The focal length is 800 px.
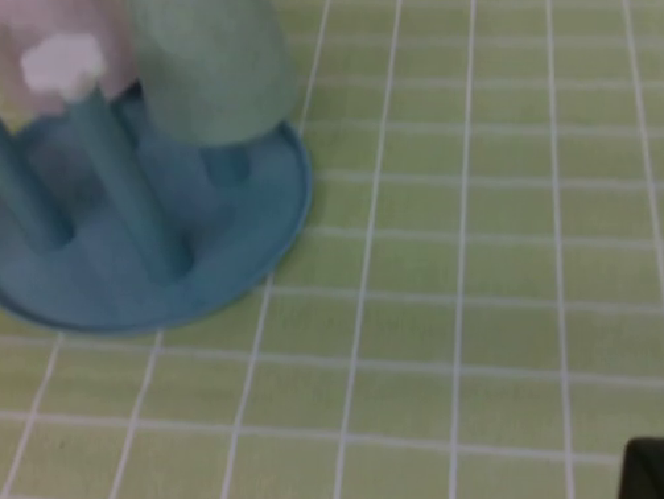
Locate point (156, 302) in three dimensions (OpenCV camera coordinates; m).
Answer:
(-0.089, 0.027, 0.405)

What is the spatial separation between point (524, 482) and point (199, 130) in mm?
219

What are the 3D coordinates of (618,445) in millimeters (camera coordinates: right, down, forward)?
(125, 86, 345)

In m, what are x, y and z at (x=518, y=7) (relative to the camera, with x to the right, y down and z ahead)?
(0.124, -0.162, 0.538)

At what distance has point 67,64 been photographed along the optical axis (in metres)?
0.309

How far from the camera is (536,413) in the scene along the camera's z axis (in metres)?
0.357

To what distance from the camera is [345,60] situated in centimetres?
51.7

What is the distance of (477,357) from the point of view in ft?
1.235

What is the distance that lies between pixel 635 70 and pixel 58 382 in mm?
376

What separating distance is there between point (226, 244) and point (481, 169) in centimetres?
14.9

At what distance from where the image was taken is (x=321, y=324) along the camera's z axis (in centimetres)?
39.4

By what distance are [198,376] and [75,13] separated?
178 millimetres

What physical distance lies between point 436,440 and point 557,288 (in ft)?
0.338

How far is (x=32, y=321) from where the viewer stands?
39.8 cm

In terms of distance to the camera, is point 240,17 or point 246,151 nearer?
point 240,17

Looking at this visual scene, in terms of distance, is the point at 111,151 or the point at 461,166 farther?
the point at 461,166

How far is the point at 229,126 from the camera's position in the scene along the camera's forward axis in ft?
1.258

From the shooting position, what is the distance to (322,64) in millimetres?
516

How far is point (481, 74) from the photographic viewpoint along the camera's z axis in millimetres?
499

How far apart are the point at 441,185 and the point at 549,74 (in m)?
0.115

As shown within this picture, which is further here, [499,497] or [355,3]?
[355,3]
